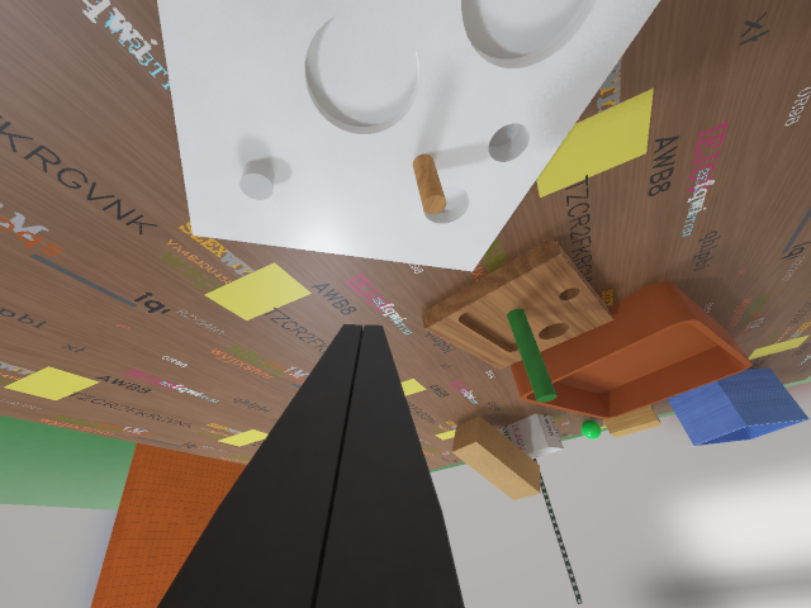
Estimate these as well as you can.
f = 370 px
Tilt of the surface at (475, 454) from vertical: 61 degrees
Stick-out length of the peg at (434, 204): 2.6cm
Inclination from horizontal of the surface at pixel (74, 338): 0 degrees
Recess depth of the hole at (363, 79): 0.5cm
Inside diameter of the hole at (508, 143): 1.7cm
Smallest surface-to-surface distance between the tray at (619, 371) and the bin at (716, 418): 9.9cm
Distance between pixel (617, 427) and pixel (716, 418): 11.7cm
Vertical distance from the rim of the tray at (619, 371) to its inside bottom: 3.0cm
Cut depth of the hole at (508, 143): 1.2cm
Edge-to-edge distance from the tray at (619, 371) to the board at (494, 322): 0.5cm
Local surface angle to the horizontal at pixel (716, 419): 90 degrees
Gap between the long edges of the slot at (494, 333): 1.7cm
